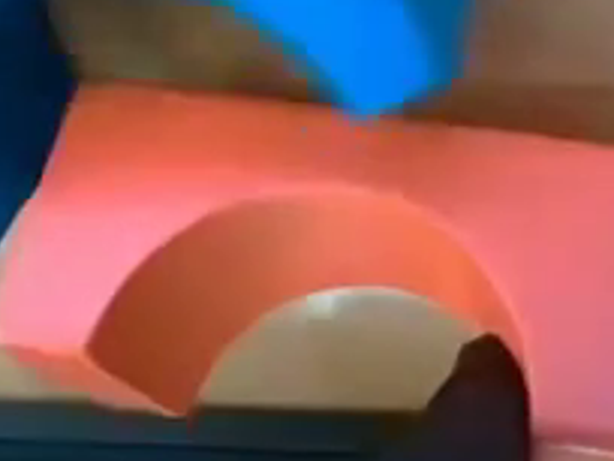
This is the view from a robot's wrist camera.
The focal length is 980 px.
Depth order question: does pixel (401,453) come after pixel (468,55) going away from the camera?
no
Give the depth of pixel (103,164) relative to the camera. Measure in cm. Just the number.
9.8
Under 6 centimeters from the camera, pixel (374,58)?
no
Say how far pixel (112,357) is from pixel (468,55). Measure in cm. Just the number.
4.8
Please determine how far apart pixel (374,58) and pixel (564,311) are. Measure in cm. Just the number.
2.8
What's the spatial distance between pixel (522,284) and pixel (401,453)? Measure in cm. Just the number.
2.0
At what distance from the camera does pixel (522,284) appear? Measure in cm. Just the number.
8.6
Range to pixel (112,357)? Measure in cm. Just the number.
9.8
